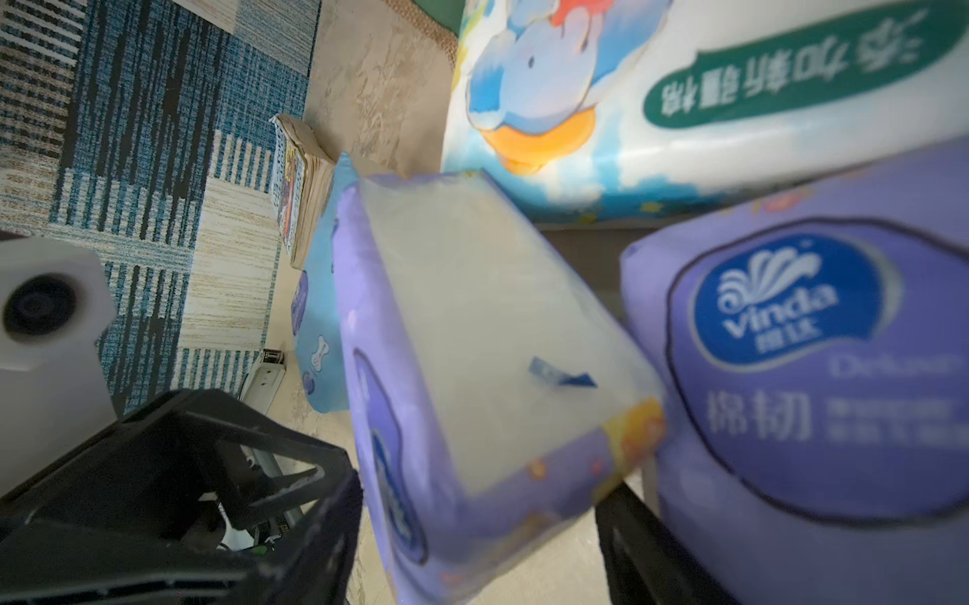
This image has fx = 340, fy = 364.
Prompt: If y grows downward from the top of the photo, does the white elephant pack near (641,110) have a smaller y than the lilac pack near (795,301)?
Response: yes

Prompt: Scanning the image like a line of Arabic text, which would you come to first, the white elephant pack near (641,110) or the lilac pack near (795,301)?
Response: the lilac pack

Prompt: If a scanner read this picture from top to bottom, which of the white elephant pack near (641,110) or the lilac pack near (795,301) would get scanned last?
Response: the lilac pack

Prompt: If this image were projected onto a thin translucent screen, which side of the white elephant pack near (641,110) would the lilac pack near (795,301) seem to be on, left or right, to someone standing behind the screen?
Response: left

